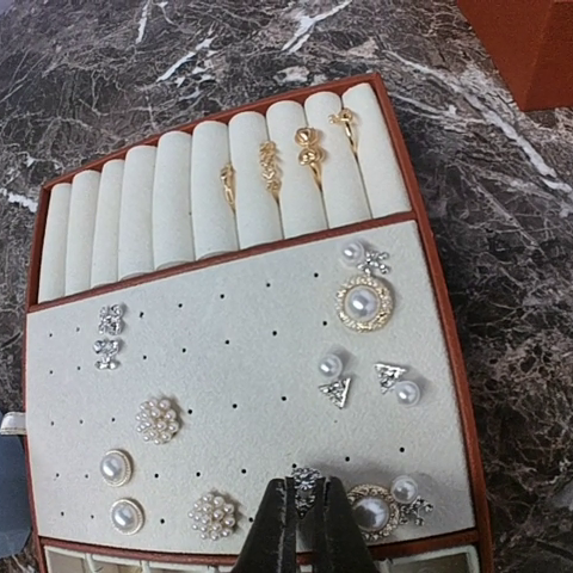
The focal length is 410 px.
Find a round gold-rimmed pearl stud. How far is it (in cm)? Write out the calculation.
Pixel: (365, 299)
Edge pixels: (337, 303), (393, 303)
Apparent size = 393 - 337 = 56 px
True size ≈ 1.5 cm
Distance = focal length × true size / apparent size = 410 × 1.5 / 56 = 11.0 cm
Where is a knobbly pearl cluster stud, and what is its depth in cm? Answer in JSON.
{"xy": [159, 424], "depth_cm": 11.1}
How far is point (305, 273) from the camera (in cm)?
11.5
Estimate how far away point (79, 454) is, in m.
0.11
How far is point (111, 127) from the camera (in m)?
0.19
